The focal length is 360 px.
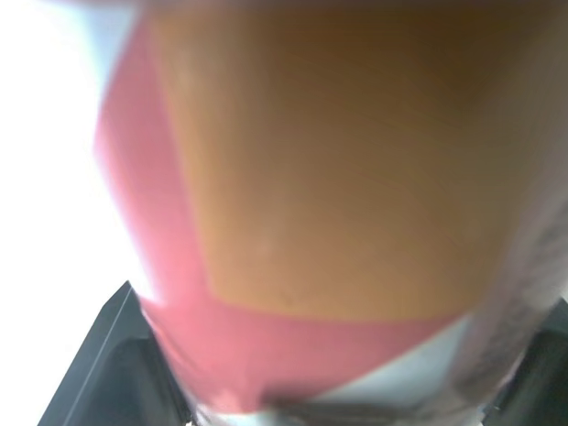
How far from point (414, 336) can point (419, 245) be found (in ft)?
0.047

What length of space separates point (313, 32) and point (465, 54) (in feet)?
0.055

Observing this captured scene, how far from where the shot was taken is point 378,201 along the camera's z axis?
0.143 feet

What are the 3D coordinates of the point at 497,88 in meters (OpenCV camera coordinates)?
(0.024, -0.014, 0.040)

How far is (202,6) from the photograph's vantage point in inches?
1.60

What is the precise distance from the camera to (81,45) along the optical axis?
0.202ft

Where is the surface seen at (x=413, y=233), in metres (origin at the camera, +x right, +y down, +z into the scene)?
(0.016, 0.002, 0.045)

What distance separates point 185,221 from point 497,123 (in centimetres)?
4.2

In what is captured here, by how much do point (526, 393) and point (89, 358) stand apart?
7.5 centimetres

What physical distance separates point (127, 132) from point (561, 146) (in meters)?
0.058

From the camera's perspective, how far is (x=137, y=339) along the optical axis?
64 millimetres

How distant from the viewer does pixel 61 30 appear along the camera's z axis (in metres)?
0.070

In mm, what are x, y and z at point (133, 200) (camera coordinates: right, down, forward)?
(-24, -2, 56)

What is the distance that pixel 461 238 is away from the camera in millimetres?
46

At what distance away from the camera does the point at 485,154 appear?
0.042 m

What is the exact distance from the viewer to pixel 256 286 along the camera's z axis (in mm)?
51

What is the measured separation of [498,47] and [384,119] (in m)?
0.014

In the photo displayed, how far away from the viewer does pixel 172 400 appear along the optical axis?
0.070 m
